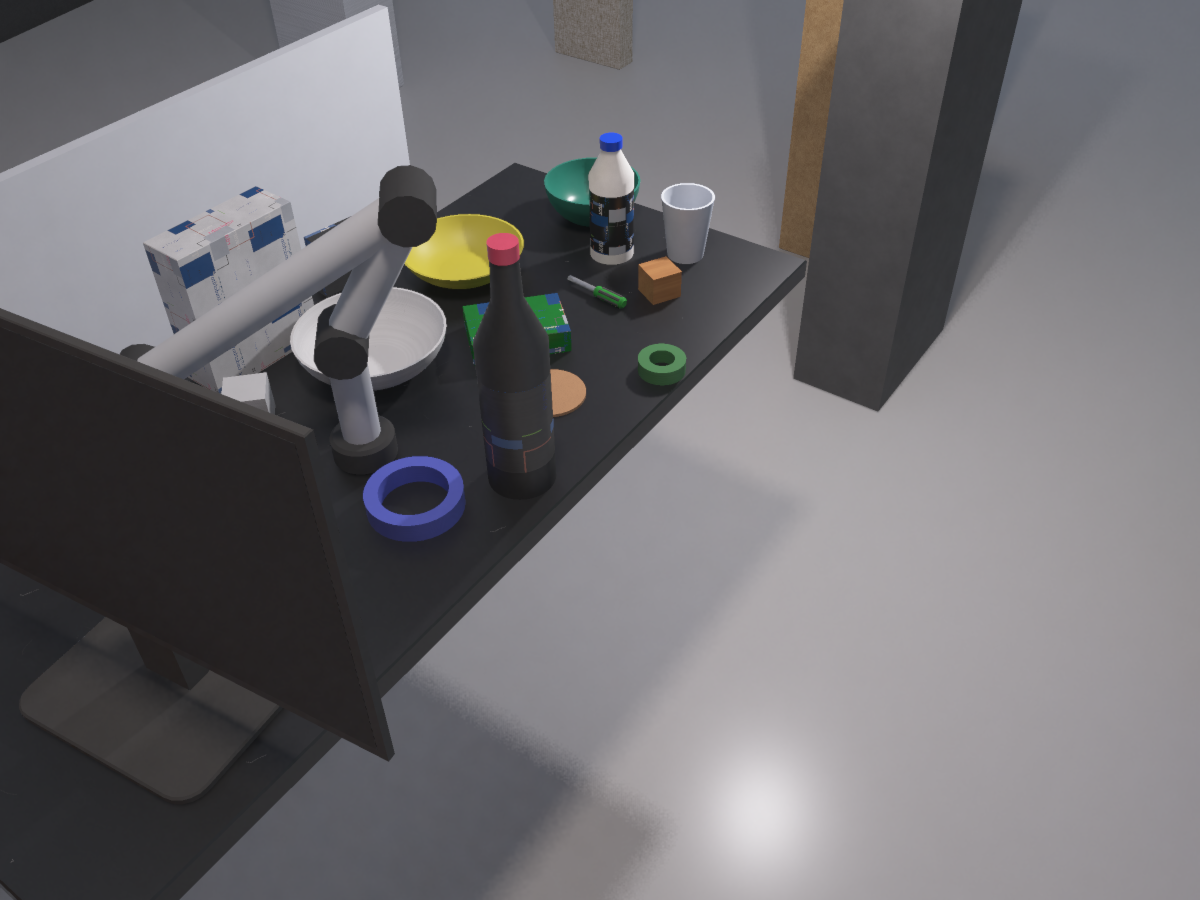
Which one's nearer, point (653, 747) or the screwdriver seen at (601, 293)?
[A] point (653, 747)
[B] the screwdriver seen at (601, 293)

B

please estimate depth for point (242, 719)
[A] 1.0 meters
[B] 0.7 meters

A

Could you estimate how far the bowl seen at (458, 251) is from the camera?
[A] 3.3 meters
[B] 1.6 meters

B

How far back from the lens is point (440, 275)?
[A] 0.8 meters
[B] 1.5 meters
[C] 3.0 meters

B

